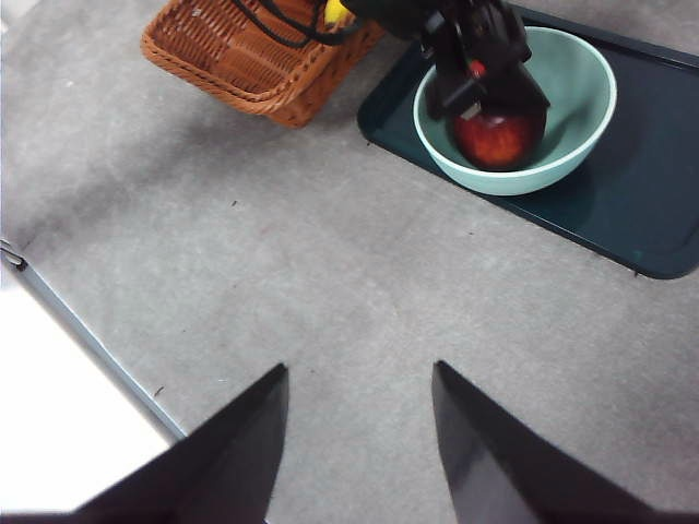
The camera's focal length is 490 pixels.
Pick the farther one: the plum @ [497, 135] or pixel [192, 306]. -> pixel [192, 306]
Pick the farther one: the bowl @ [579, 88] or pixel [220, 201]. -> pixel [220, 201]
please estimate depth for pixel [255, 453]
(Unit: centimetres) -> 9.4 cm
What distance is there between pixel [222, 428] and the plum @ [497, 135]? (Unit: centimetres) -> 26.5 cm
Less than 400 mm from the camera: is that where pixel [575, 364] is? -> yes
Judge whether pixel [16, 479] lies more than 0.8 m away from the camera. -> no
